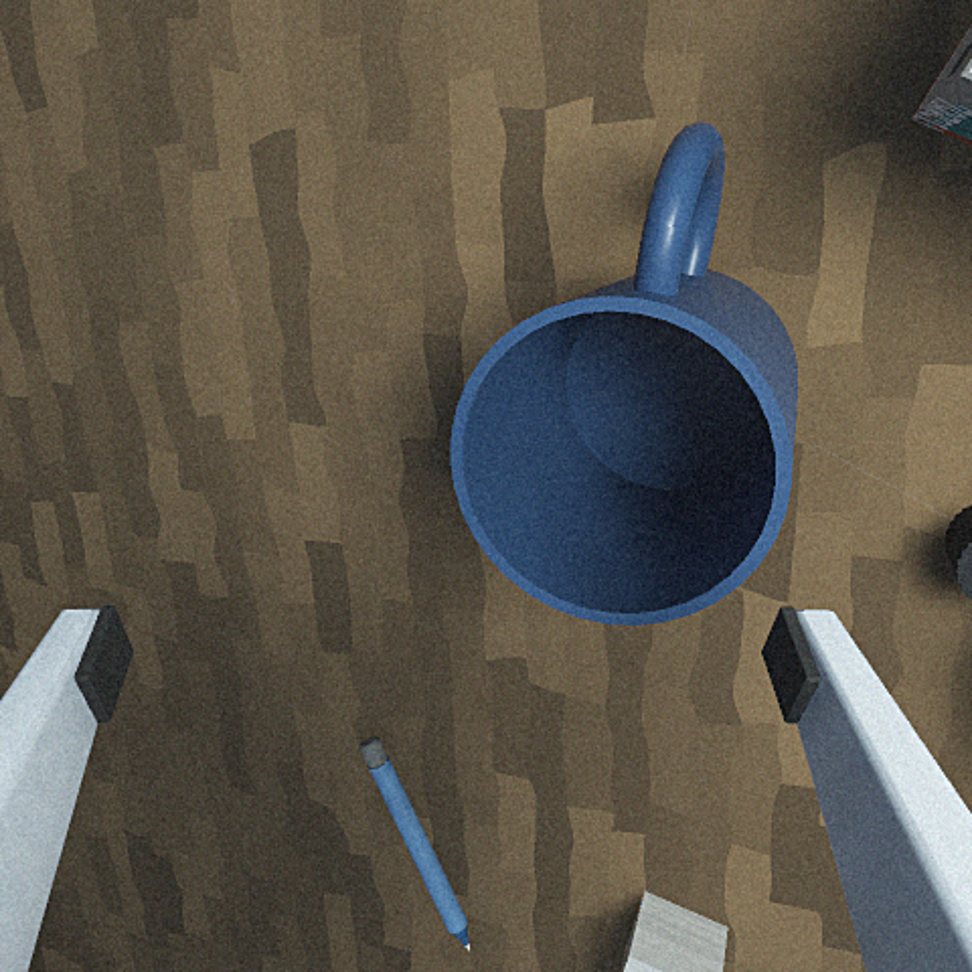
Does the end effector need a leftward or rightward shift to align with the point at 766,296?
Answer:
right
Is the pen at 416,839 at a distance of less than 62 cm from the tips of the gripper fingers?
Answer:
yes
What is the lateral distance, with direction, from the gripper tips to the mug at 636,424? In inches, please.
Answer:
right 2.5 in
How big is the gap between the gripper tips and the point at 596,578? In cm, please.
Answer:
8.4 cm
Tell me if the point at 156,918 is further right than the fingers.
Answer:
no
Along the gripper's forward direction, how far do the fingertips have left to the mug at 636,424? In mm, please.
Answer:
131 mm
